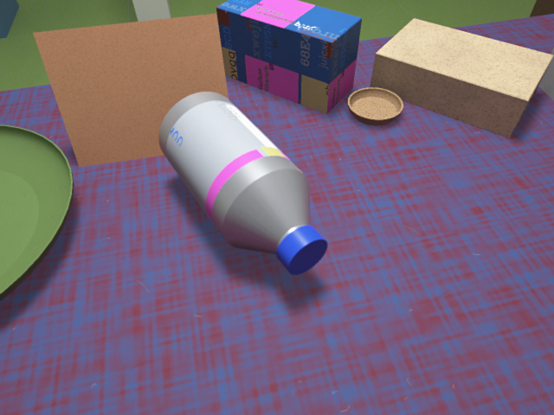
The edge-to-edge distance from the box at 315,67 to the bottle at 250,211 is 8 cm.
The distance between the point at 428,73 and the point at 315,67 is 10 cm.
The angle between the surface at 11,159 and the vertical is 70°.
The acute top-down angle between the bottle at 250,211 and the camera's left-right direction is 57°.
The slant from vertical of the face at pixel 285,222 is 52°.
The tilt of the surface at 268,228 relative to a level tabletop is 55°.
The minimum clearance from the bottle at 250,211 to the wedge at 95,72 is 1 cm.
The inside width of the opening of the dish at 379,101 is 5 cm.
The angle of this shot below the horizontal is 49°.
